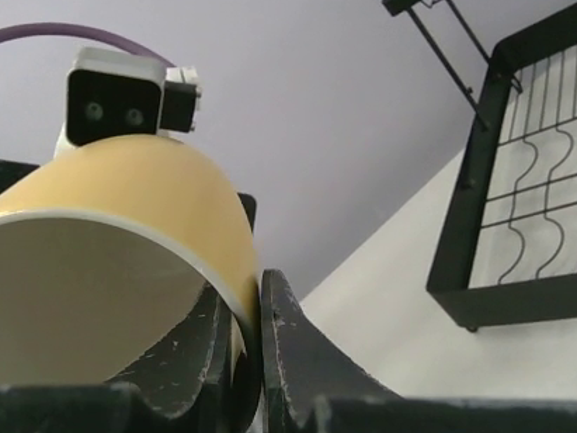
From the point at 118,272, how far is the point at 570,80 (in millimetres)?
618

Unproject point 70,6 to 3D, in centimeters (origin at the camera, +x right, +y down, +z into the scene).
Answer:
(-25.2, -24.3, 61.9)

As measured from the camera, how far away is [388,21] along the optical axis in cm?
70.9

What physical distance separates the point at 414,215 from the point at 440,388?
0.846 ft

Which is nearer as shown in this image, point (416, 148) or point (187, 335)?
point (187, 335)

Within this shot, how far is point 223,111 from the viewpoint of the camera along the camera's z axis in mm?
700

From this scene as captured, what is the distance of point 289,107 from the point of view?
0.719 metres

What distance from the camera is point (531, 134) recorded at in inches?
24.17

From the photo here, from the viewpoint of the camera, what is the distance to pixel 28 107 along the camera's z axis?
0.654 metres

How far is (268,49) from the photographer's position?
0.687m

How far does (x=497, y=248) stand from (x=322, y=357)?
0.485m

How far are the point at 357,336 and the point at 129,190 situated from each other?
0.535 metres

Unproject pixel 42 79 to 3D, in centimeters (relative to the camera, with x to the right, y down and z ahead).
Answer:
(-29.7, -16.6, 64.7)

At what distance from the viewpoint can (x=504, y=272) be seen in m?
0.508

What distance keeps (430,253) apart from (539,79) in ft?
0.846

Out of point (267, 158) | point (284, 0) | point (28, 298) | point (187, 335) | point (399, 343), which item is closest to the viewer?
point (187, 335)

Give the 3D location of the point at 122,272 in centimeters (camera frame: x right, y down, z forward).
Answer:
(-5.4, 1.8, 17.6)

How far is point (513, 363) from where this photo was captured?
18.32 inches

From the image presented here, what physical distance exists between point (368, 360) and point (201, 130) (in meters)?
0.347

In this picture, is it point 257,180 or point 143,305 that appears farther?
point 257,180

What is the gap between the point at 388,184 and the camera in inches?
31.08

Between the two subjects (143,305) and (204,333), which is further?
(143,305)

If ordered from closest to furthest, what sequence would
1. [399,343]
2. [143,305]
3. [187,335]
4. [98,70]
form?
[187,335] < [143,305] < [98,70] < [399,343]
